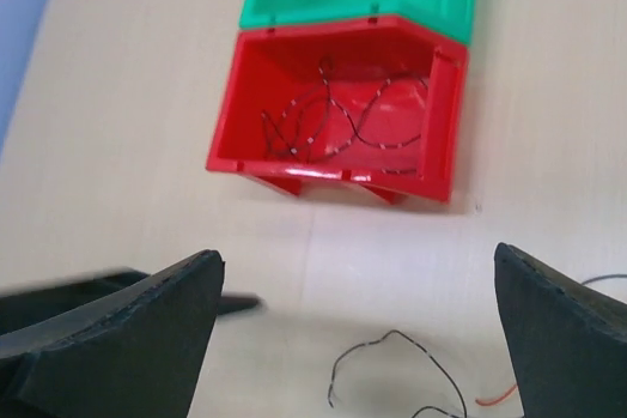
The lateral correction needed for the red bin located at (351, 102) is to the left.
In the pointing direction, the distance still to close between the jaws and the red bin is 0.247 metres.
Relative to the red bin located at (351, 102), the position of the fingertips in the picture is lower.
